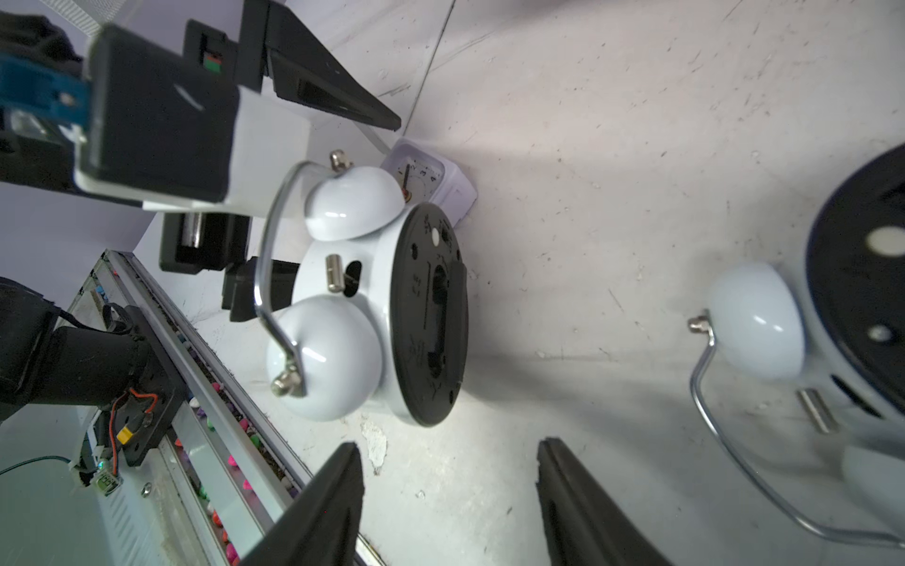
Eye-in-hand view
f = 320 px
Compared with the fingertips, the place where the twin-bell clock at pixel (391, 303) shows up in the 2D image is higher.
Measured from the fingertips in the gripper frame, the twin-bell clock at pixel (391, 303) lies 0.7 in to the left, 1.4 in up and 0.9 in forward.
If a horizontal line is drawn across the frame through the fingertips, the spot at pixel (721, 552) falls below it.
